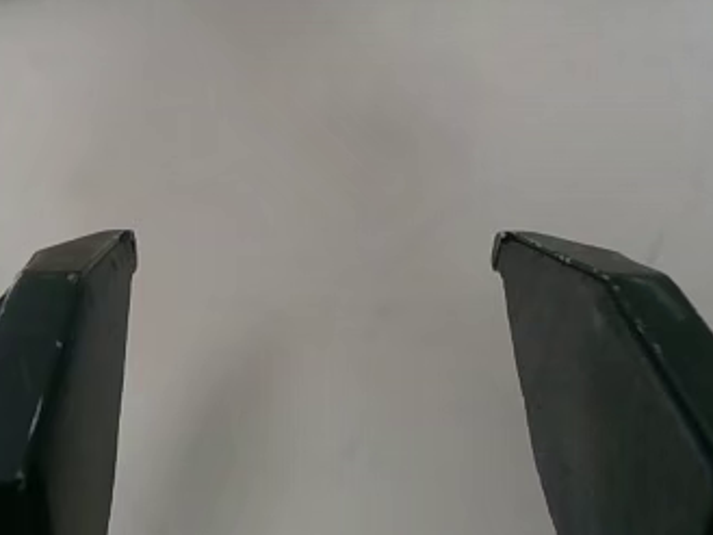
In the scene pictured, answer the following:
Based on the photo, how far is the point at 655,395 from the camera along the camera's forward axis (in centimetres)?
7.1

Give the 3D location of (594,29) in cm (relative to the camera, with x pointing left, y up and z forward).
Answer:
(-4.0, 4.0, 14.6)

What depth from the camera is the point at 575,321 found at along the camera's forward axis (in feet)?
0.282

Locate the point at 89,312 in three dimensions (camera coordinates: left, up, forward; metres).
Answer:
(0.024, -0.004, 0.075)

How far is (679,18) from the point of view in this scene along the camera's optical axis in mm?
146

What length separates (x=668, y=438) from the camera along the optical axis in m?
0.070

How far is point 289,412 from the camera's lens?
0.134 meters

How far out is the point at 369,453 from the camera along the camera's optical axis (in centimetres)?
13.2

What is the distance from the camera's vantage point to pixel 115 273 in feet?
0.296

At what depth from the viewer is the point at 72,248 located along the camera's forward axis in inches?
3.44

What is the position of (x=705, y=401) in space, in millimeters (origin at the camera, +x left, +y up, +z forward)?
(-26, -10, 69)

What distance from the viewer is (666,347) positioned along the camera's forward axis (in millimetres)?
74
